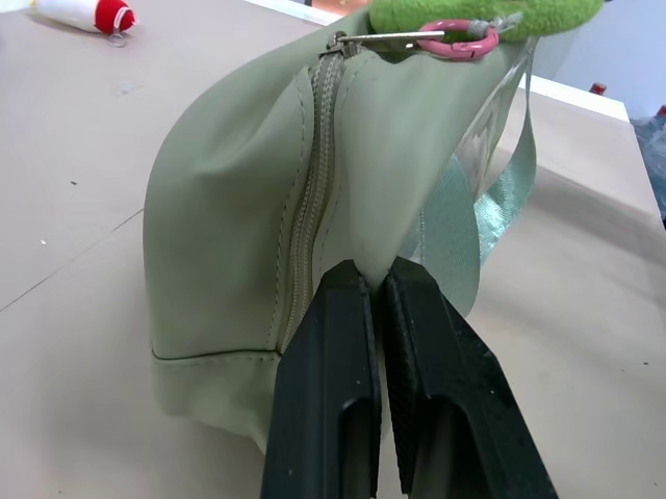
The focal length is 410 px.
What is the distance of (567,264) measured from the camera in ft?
1.033

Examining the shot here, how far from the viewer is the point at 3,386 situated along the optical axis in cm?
18.0

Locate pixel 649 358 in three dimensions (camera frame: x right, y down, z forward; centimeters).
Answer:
(19.7, 6.9, 25.7)

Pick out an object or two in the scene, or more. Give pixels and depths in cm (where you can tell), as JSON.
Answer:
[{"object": "zipper", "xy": [308, 197], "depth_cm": 10.7}, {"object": "pink ring", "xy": [457, 48]}]

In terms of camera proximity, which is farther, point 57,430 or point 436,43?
point 57,430

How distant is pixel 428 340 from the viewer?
6.6 cm

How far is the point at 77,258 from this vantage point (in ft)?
0.779

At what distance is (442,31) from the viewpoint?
0.111 meters

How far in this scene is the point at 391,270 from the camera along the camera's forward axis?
0.085 metres

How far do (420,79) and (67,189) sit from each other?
0.270m

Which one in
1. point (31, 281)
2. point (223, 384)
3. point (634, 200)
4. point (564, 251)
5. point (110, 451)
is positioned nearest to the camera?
point (223, 384)

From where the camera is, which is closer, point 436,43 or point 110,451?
point 436,43

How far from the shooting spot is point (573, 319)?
27.1 cm

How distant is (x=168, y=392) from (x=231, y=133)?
0.093 meters

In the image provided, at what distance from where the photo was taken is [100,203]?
0.895 ft

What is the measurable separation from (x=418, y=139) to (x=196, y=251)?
67mm

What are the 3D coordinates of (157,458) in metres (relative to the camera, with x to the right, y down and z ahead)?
(-0.074, 0.087, 0.169)
